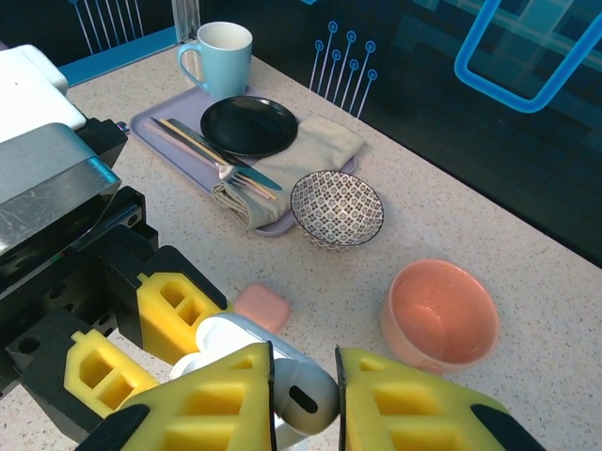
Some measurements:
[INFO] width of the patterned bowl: 0.106 m
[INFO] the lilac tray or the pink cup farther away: the lilac tray
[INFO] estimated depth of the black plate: 0.577 m
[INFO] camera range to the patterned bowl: 0.507 m
